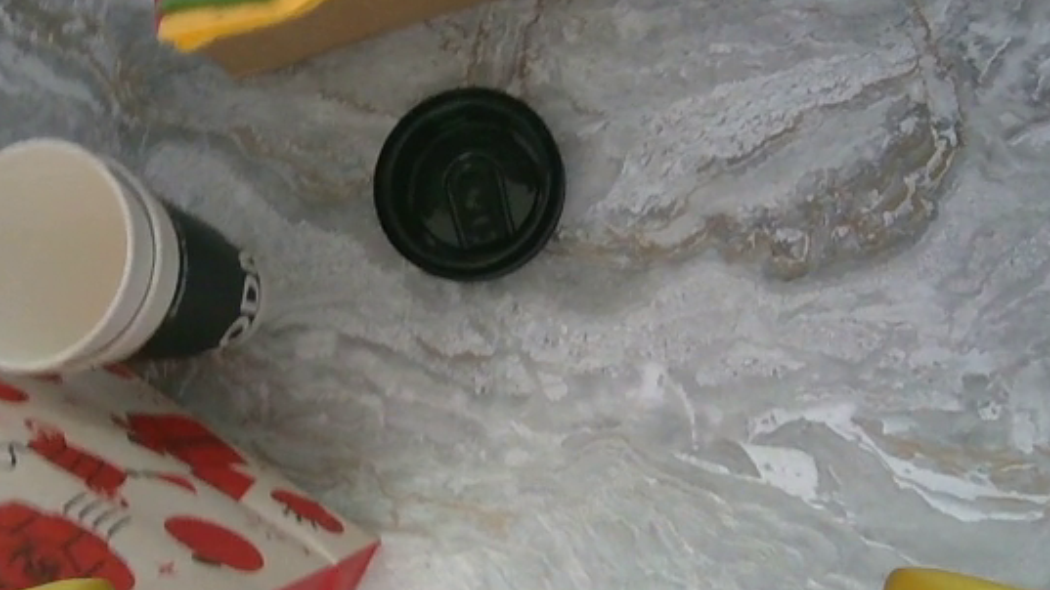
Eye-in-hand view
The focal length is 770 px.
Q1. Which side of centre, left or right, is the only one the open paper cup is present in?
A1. Left.

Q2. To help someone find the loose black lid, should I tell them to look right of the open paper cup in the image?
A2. Yes.

